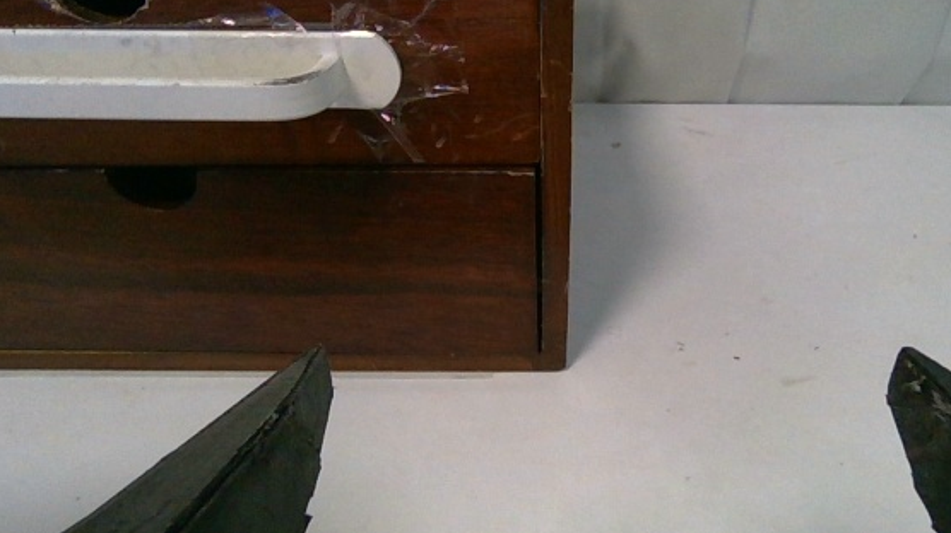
Test item: indicate whether the drawer @ column 127, row 267 is located left or right of the gripper.
Answer: left
What direction, left or right, puts the gripper in line with the handle @ column 82, row 67?
Answer: left
how far in front of the tool tip is the handle @ column 82, row 67, along the approach
Report lengths in inches. Just the number.
Answer: 7
how far forward along the gripper's axis is the drawer @ column 127, row 267 relative to the finger tips
Report lengths in inches. Just the number.
Answer: 7
